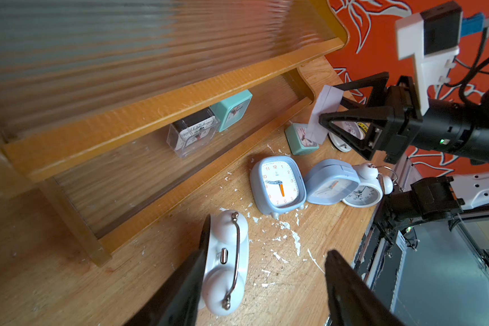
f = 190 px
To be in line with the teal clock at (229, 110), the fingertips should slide 0.047m left.
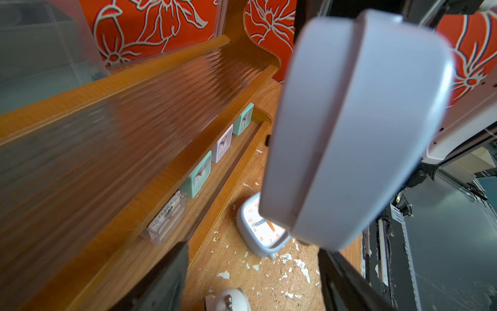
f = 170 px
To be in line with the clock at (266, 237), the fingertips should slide 0.026m right.
